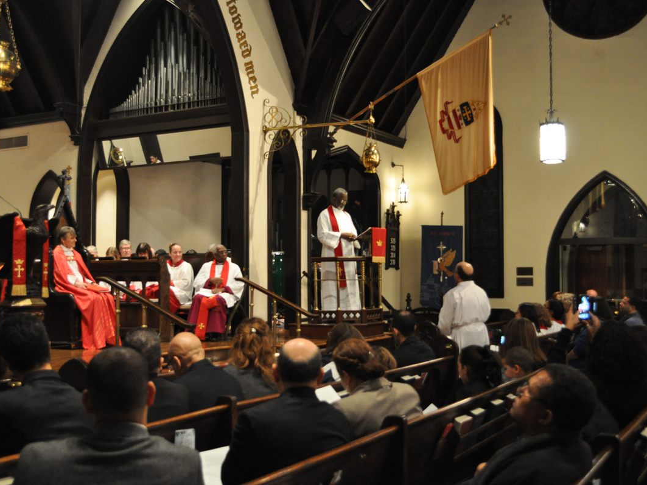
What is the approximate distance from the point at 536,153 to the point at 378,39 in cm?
357

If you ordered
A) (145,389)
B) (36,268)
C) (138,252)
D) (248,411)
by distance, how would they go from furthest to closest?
(138,252) → (36,268) → (248,411) → (145,389)

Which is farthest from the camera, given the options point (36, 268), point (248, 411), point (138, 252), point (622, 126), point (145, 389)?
point (622, 126)

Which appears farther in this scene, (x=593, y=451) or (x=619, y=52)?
(x=619, y=52)

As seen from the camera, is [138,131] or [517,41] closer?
[138,131]

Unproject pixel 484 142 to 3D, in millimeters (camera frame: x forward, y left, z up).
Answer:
(6444, -1630, 1009)

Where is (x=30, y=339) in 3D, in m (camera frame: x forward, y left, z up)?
(2.42, 1.10, -0.37)

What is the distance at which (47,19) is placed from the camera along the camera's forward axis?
988 centimetres

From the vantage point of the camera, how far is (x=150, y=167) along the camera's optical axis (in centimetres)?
1273

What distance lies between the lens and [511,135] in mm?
11846

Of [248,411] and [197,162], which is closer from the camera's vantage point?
[248,411]

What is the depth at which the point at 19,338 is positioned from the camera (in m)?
2.43

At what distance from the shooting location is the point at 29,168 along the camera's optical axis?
10.9m

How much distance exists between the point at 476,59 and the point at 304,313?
3272 mm

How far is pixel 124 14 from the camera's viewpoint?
9963mm

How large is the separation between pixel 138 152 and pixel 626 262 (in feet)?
28.6

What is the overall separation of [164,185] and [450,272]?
19.1ft

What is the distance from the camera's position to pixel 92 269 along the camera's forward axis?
743 cm

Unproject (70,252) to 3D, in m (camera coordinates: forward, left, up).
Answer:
(6.67, 2.62, -0.11)

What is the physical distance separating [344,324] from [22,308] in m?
2.95

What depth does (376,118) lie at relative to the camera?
1239 centimetres

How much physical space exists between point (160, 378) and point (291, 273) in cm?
650

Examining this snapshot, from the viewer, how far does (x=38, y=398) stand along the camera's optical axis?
88.2 inches
